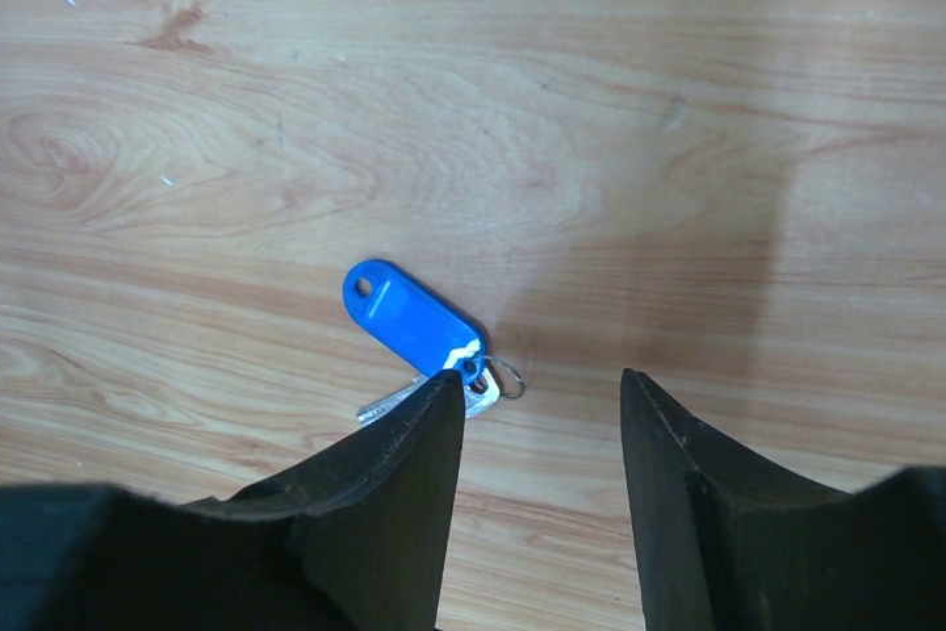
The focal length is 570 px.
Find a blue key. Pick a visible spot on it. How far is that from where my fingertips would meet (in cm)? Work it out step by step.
Where the fingertips would meet: at (519, 380), depth: about 14.9 cm
Blue key: at (402, 314), depth: about 16.3 cm
Ahead = object depth - fingertip depth = 16.3 - 14.9 = 1.4 cm
Right of the fingertips: about -3.4 cm
Down from the fingertips: about -1.7 cm
Distance = sqrt(ahead^2 + right^2 + down^2) = sqrt(1.4^2 + (-3.4)^2 + (-1.7)^2) = 4.1 cm
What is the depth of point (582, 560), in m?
0.183
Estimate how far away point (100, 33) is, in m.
0.162
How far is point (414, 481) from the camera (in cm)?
9.3
